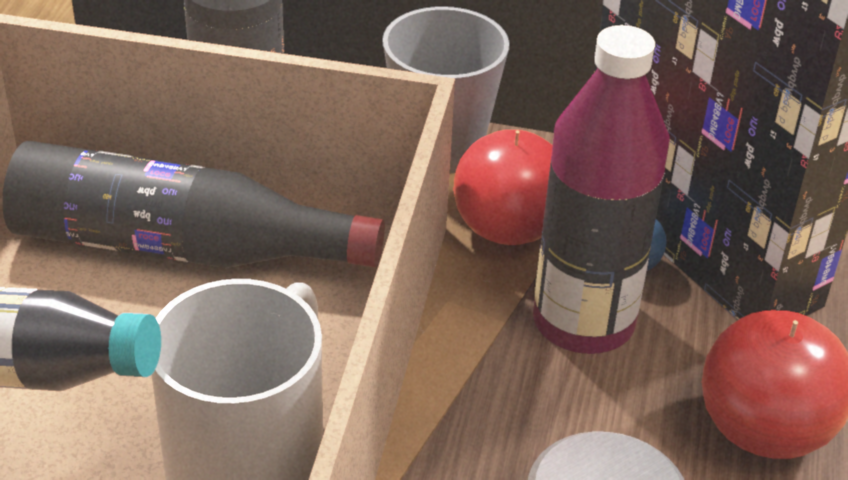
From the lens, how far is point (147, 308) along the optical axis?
0.879 m

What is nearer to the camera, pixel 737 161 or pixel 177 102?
pixel 737 161

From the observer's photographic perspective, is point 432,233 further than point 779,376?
Yes

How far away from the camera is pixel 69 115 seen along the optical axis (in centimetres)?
93.7

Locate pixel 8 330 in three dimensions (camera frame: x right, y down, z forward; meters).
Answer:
(-0.194, 0.042, 0.676)

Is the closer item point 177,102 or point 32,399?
point 32,399

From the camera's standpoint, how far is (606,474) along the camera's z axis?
2.483ft

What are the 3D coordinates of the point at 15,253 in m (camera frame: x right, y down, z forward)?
(-0.258, 0.009, 0.912)

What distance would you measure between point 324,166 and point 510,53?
0.431m

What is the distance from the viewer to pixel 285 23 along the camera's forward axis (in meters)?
1.345

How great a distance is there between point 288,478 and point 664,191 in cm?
32.4

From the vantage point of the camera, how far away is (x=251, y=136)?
0.918 metres

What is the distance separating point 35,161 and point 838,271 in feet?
1.685

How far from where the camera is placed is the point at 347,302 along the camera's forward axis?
88.9 centimetres

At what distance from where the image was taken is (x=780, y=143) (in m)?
0.805

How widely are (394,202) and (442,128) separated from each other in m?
0.099

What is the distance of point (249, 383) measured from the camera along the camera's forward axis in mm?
790
